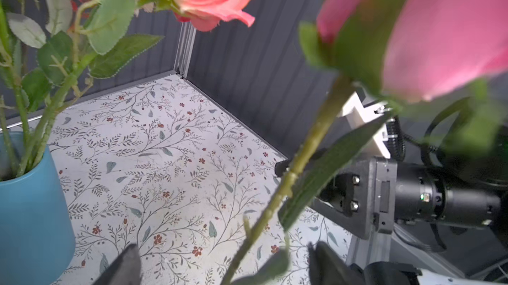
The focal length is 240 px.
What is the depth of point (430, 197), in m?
0.23
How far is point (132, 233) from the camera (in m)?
0.43
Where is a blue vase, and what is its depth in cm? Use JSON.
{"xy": [17, 213], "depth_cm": 24.6}
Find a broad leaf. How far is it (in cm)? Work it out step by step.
Pixel: (108, 63)
Edge pixels: (91, 76), (146, 35)
Size in pixels = √((146 - 91)² + (76 - 35)²) = 69 px
Real size ≈ 5.0 cm
Depth = focal length · real size / size in pixels = 240 · 5.0 / 69 = 17.4 cm
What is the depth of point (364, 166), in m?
0.20
